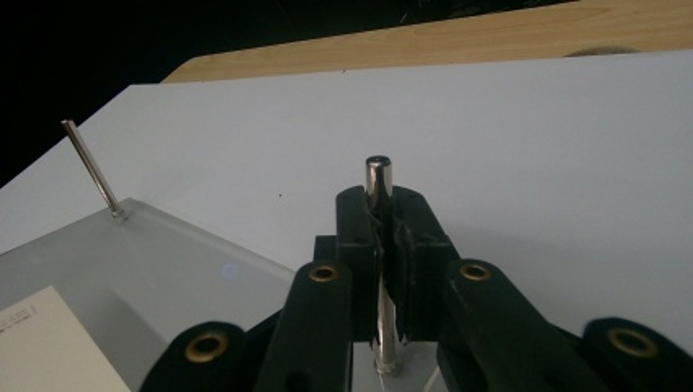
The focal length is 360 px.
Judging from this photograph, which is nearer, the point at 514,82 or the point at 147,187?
the point at 514,82

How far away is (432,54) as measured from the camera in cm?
27.1

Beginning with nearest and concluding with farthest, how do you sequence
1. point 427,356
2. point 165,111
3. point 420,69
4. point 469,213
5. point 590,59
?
point 427,356 < point 469,213 < point 590,59 < point 420,69 < point 165,111

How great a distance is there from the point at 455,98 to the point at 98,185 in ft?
0.74

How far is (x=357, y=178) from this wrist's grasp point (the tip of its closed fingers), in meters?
0.07

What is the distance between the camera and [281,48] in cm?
41.4

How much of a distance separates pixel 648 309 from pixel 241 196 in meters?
0.19

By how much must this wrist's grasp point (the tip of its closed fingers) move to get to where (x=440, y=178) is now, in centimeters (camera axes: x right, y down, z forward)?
(3.4, -1.6, 4.7)

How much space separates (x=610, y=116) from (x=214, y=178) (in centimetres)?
21.8

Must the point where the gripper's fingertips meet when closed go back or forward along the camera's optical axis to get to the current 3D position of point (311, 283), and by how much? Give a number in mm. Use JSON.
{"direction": "back", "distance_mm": 44}

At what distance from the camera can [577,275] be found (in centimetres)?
11.0

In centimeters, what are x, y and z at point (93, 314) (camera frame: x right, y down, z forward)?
(-13.6, 6.4, 19.0)

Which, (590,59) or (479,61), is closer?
(590,59)

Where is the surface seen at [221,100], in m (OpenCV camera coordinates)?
(-0.114, -0.089, 0.327)

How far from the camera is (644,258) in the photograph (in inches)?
4.18

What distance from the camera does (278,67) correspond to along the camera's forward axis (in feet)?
1.24

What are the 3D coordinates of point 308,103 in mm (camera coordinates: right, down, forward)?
(-27, -67, 255)

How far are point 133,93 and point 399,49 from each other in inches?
14.36

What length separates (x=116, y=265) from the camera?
0.703ft

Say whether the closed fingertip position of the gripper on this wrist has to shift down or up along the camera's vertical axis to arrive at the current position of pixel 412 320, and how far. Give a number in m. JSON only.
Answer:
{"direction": "down", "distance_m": 0.019}

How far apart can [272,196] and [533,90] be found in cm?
14.6

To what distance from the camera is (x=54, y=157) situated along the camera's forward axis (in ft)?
1.34

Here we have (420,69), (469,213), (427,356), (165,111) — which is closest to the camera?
(427,356)

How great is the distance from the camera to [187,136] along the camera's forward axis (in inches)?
11.90

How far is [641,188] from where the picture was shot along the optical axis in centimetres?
12.1

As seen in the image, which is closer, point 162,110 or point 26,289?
point 26,289

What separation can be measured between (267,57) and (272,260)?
0.32 m
